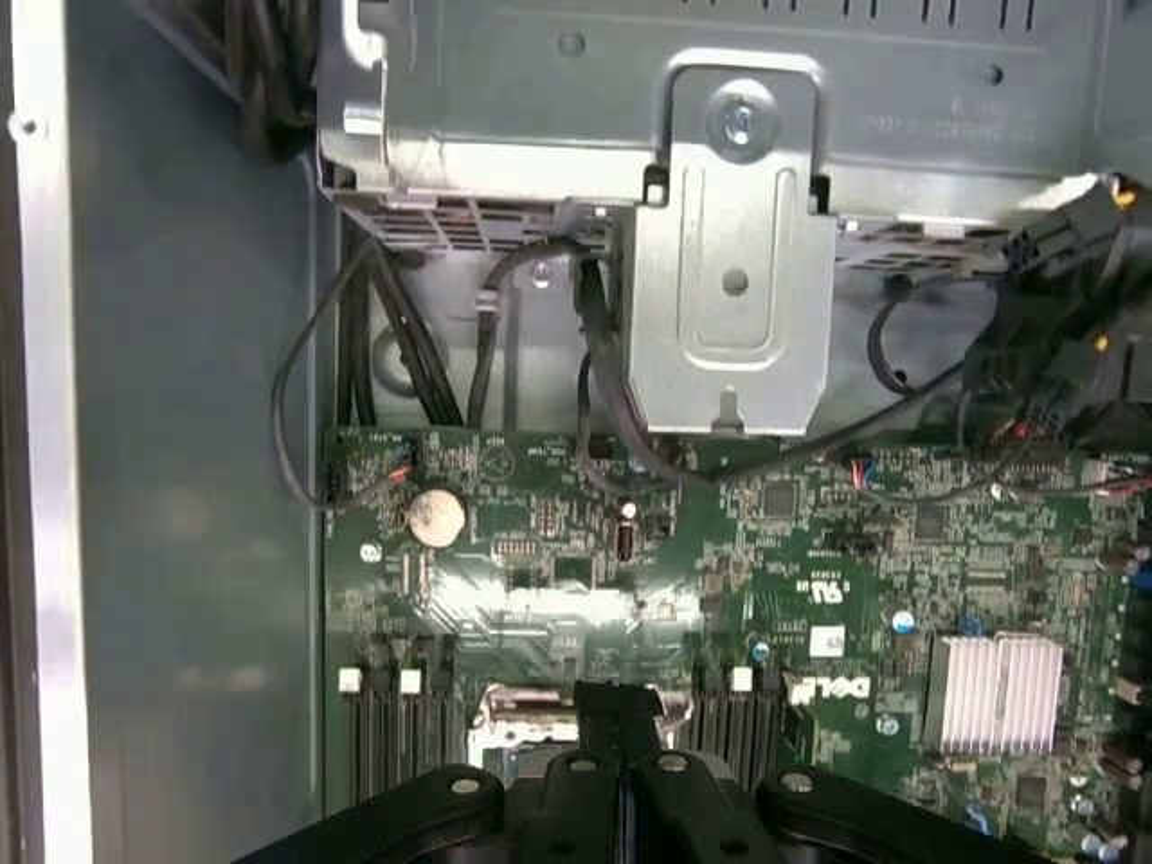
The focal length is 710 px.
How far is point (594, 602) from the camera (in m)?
0.263
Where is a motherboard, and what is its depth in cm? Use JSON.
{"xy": [938, 639], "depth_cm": 26.8}
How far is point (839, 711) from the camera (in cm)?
27.3
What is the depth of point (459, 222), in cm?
20.3
